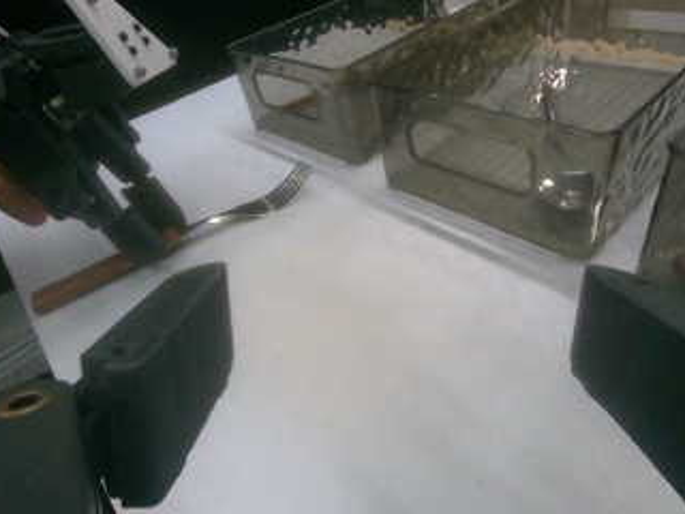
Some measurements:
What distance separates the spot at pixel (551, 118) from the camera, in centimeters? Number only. 36.1
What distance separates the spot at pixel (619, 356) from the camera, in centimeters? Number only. 8.4
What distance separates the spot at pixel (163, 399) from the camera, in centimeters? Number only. 6.7
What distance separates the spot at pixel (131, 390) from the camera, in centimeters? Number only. 6.2
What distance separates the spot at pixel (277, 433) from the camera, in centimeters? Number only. 20.6
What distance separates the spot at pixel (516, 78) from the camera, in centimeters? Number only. 40.4
